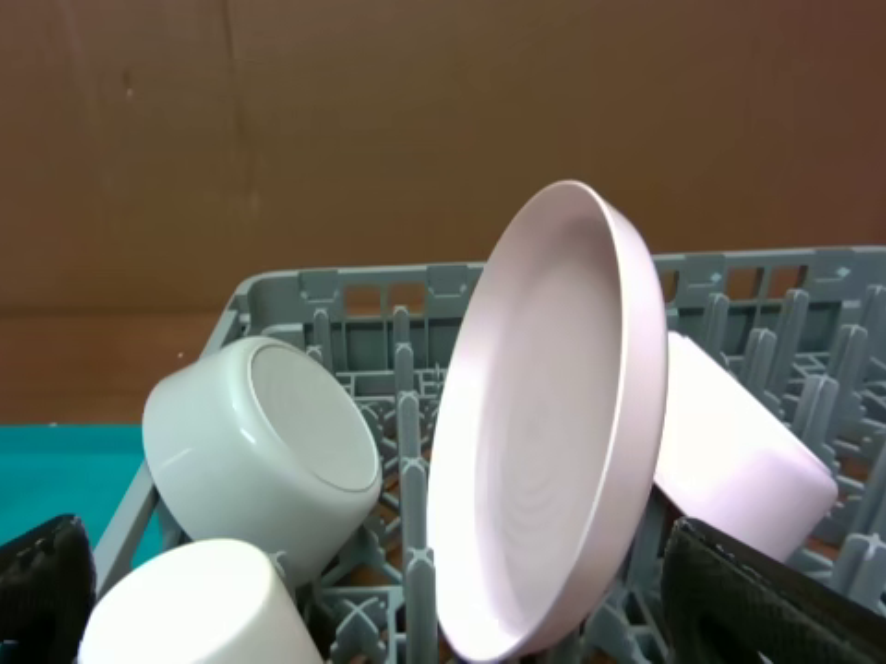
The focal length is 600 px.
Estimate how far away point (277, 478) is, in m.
0.227
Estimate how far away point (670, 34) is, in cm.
50.5
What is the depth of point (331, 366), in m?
0.452
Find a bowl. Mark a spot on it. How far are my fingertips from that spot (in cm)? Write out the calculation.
Where the fingertips would meet: at (373, 549), depth ≈ 9.5 cm
Bowl: at (268, 443), depth ≈ 23.0 cm
Forward = object depth - fingertip depth = 23.0 - 9.5 = 13.5 cm
Right of the fingertips ≈ -4.0 cm
Down from the fingertips ≈ 0.9 cm
Distance = √(forward² + right² + down²) = √(13.5² + (-4.0)² + 0.9²) = 14.1 cm
